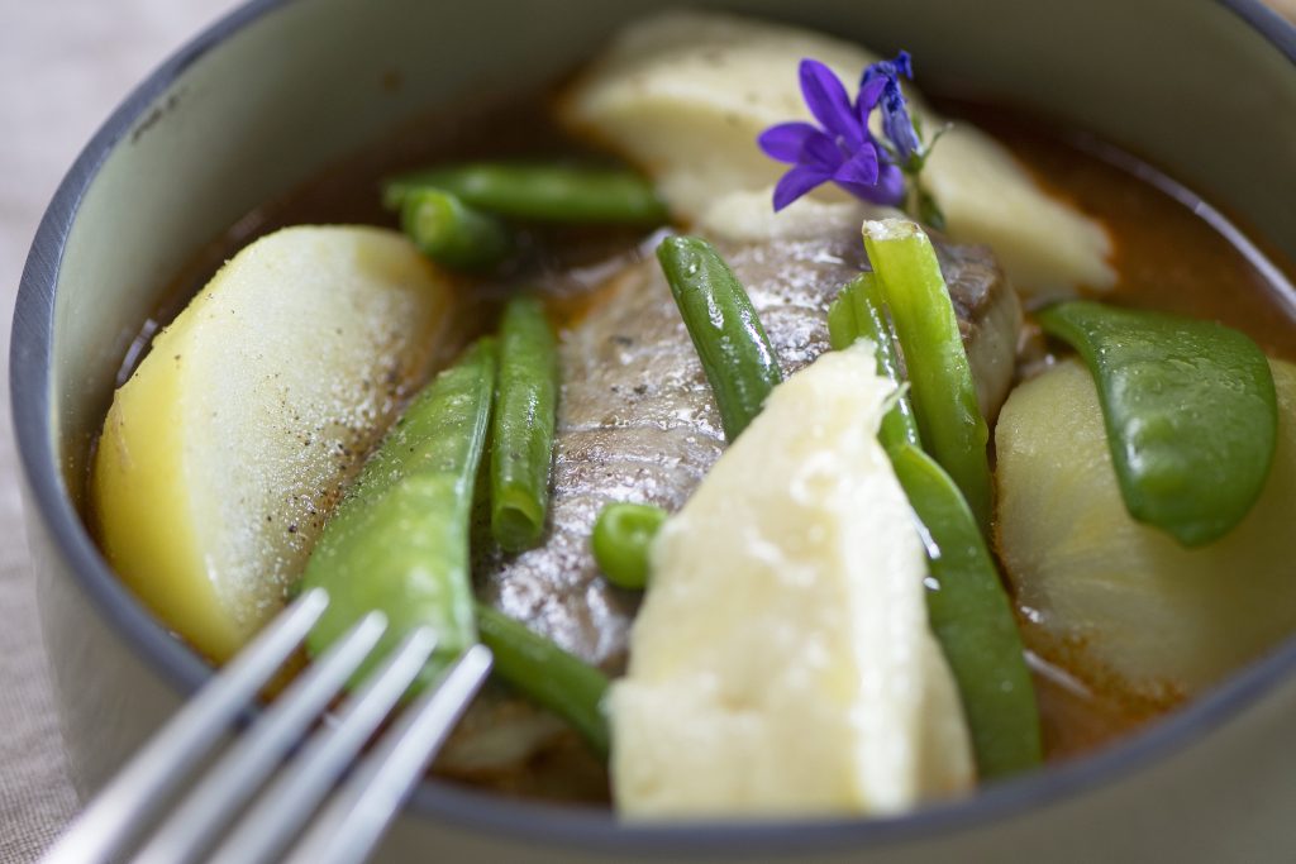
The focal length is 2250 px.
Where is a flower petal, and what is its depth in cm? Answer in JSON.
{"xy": [829, 101], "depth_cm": 26.5}
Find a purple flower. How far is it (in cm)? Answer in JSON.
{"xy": [846, 137], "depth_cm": 26.7}
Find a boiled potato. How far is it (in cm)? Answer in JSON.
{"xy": [751, 90], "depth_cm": 29.4}
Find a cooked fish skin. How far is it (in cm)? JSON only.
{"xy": [665, 461], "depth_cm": 24.1}
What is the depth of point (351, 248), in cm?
27.8
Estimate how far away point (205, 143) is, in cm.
28.1
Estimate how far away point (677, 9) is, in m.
0.309
